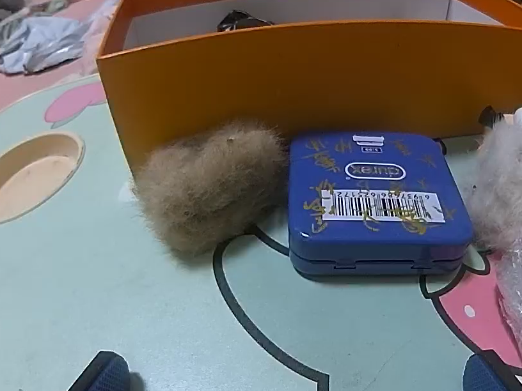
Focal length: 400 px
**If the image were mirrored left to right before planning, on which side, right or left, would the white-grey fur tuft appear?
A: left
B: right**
A

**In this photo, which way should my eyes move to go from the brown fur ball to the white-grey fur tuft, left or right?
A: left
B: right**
B

